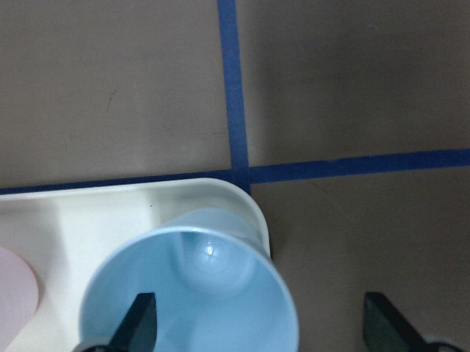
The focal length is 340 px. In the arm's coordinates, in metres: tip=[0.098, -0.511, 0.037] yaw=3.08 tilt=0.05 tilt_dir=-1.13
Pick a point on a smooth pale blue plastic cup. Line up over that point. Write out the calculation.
Smooth pale blue plastic cup: at (191, 293)
Where the gripper would land: (261, 279)
Gap right in the image ≈ -0.039 m
Gap up in the image ≈ -0.009 m
Image right, in the arm's axes = (cos(yaw), sin(yaw)) = (cos(3.08), sin(3.08)) = (-0.998, 0.062)
Image up, in the arm's axes = (-sin(yaw), cos(yaw)) = (-0.062, -0.998)
Move = gap right · image right + gap up · image up = -0.039 · (-0.998, 0.062) + (-0.009) · (-0.062, -0.998) = (0.039, 0.007) m
New position = tip + move = (0.098, -0.511) + (0.039, 0.007) = (0.137, -0.504) m
Distance to move = √(0.039² + 0.007²) = 0.040 m
Lined up to begin with (within 0.02 m)? 0.040 ≥ 0.02, so no
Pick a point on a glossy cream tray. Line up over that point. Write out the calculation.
Glossy cream tray: at (74, 219)
Where the gripper would land: (261, 279)
Gap right in the image ≈ -0.107 m
Gap up in the image ≈ 0.032 m
Image right, in the arm's axes = (cos(yaw), sin(yaw)) = (cos(3.08), sin(3.08)) = (-0.998, 0.062)
Image up, in the arm's axes = (-sin(yaw), cos(yaw)) = (-0.062, -0.998)
Move = gap right · image right + gap up · image up = -0.107 · (-0.998, 0.062) + 0.032 · (-0.062, -0.998) = (0.105, -0.039) m
New position = tip + move = (0.098, -0.511) + (0.105, -0.039) = (0.203, -0.550) m
Distance to move = √(0.105² + (-0.039)²) = 0.112 m
Lined up to begin with (within 0.02 m)? 0.112 ≥ 0.02, so no
